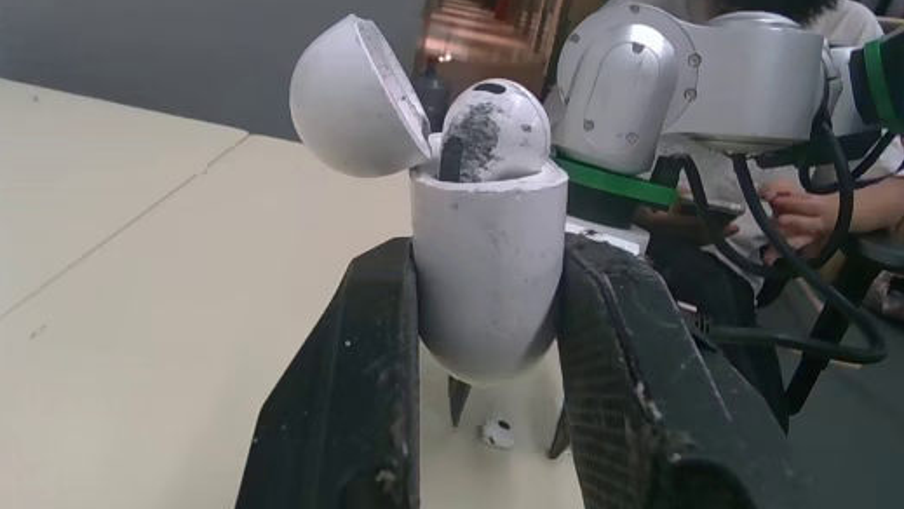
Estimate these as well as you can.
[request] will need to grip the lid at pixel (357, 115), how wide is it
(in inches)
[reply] 0.6 in
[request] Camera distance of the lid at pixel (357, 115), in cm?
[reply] 8.5 cm
